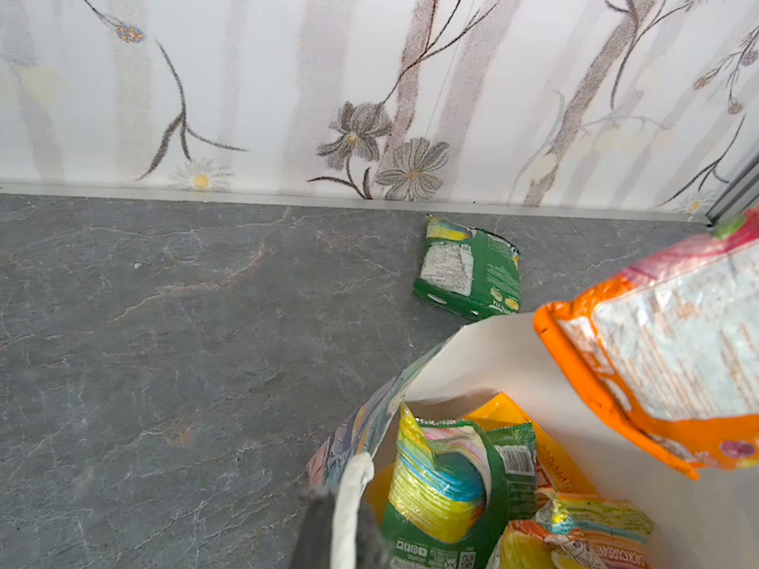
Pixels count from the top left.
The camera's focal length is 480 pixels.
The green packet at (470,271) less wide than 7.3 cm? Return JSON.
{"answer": false}
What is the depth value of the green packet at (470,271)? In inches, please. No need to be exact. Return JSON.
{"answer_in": 22}
